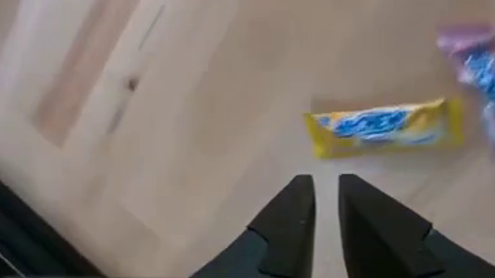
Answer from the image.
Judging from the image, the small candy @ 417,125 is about 6.2 centimeters long.
